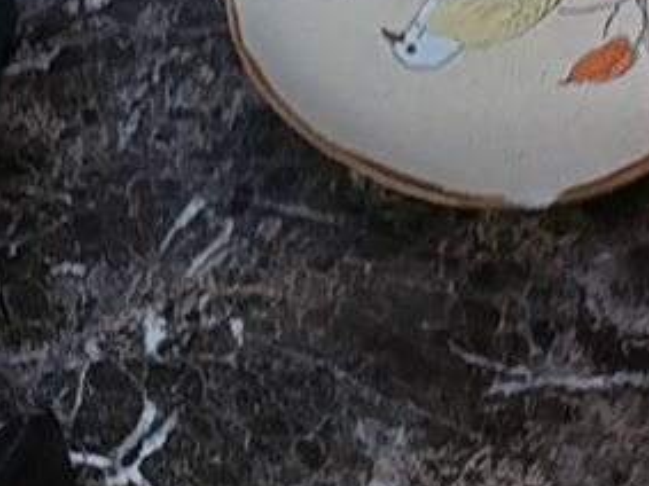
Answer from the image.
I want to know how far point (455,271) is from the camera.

Its depth is about 9.5 in.

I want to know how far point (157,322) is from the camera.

Its depth is about 10.4 in.

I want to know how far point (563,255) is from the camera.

Its depth is about 9.2 in.

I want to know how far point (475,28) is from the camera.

Its depth is about 10.3 in.

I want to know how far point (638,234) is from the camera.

Its depth is about 9.0 in.

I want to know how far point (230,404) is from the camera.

Its depth is about 9.7 in.

